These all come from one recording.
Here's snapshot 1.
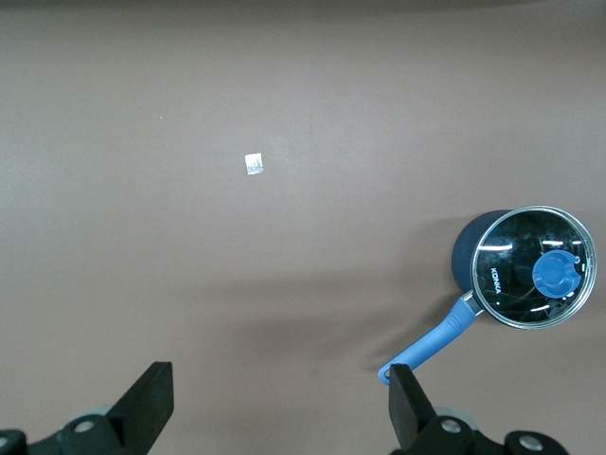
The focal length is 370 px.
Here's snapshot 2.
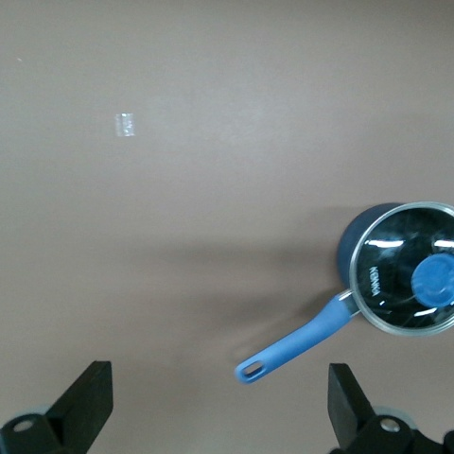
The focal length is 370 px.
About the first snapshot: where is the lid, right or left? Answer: Right.
